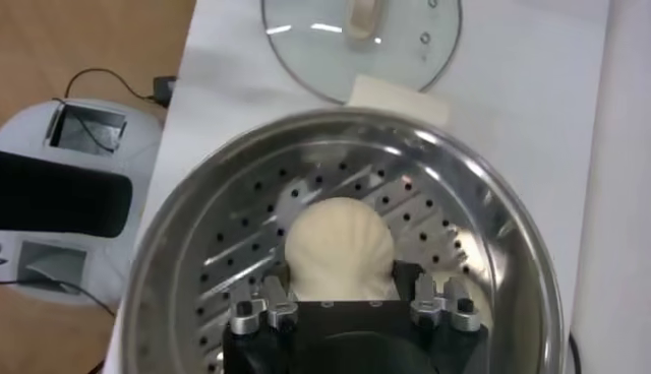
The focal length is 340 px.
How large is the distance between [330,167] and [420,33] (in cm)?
28.5

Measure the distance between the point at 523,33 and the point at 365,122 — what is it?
400 millimetres

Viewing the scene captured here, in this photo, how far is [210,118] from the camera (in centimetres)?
44.6

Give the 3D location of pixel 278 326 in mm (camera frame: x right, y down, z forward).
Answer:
(-22, 58, 146)

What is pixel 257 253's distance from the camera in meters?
0.29

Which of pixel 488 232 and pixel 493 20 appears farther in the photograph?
pixel 493 20

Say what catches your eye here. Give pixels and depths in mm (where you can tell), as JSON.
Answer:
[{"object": "baozi", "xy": [339, 243]}, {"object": "perforated tray", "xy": [234, 234], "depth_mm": 287}]

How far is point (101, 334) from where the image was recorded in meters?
1.06

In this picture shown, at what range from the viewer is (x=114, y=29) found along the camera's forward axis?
3.862 ft

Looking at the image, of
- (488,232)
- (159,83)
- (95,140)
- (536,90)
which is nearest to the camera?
(488,232)

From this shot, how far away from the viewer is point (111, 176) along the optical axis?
2.893ft

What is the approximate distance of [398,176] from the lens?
305 millimetres

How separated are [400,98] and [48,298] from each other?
1083 mm

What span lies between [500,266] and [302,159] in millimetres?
187

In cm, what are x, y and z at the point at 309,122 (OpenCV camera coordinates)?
(-1.3, -4.9, 23.4)

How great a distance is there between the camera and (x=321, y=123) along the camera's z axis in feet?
0.79

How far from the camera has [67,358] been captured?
1.05m

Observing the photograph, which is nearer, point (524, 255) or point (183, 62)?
point (524, 255)
